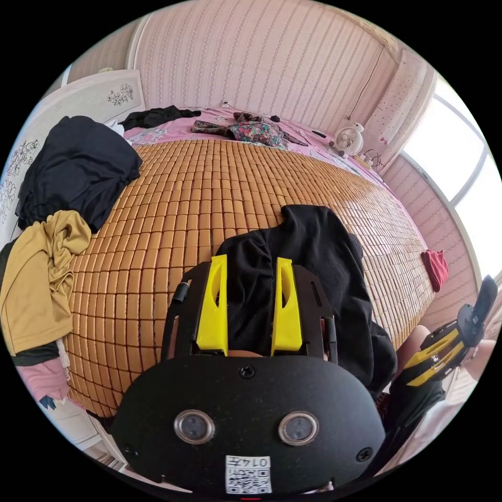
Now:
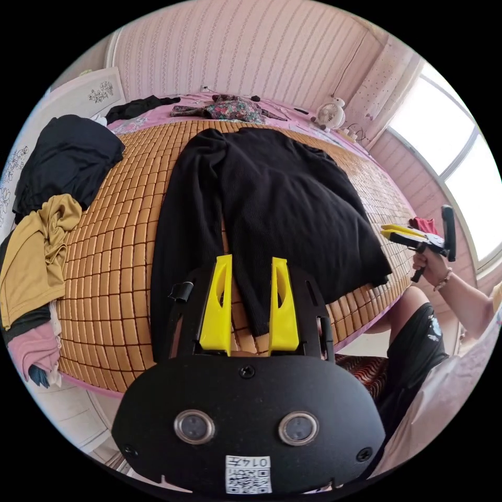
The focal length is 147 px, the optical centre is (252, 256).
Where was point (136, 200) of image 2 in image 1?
[154, 234]
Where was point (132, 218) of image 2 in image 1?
[151, 257]
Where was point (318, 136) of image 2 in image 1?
[338, 163]
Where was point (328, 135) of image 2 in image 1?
[346, 162]
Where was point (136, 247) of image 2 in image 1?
[157, 295]
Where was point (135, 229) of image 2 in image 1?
[155, 272]
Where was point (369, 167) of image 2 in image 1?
[385, 196]
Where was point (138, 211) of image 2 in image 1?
[158, 249]
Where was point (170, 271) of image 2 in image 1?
hidden
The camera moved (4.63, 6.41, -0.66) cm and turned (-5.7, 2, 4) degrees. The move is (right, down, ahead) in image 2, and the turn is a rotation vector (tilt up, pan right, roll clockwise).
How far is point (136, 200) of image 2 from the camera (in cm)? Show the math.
In image 1: (154, 234)
Lens distortion: too large to triangulate
Depth ≈ 23.5 cm
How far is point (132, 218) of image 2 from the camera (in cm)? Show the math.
In image 1: (151, 257)
Lens distortion: too large to triangulate
Depth ≈ 21.5 cm
